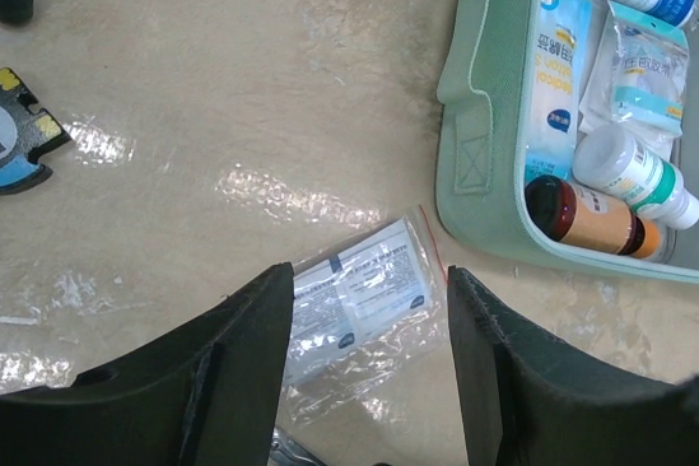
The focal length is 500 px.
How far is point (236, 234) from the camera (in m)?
0.265
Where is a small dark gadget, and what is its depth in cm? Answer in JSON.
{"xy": [9, 131], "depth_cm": 21.2}
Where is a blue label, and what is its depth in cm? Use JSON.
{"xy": [674, 1], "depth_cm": 37.8}
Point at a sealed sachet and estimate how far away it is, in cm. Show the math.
Location: (643, 74)
Endpoints: (592, 67), (685, 93)
Span in pixels = sqrt((685 - 592)^2 + (93 - 67)^2) = 97 px
Actual span ≈ 7.2 cm
Distance from the camera = focal length * actual span / span in pixels = 500 * 7.2 / 97 = 37.1 cm
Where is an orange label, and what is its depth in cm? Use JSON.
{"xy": [590, 220], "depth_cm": 30.4}
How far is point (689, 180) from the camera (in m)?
0.393
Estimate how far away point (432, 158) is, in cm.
32.0
